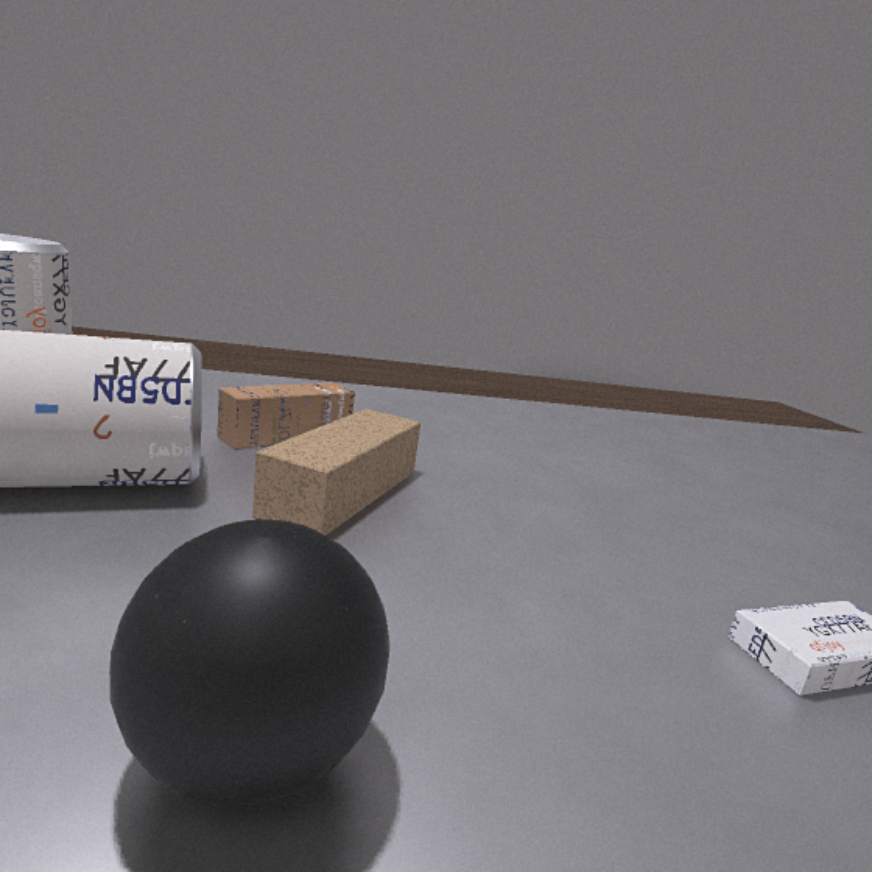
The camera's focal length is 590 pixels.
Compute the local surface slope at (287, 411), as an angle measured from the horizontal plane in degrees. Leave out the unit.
90

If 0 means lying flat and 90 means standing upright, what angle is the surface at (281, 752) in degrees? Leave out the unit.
90

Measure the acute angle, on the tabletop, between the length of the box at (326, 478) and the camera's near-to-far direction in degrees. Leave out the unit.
19

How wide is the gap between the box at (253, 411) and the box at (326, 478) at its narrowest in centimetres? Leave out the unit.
4.1

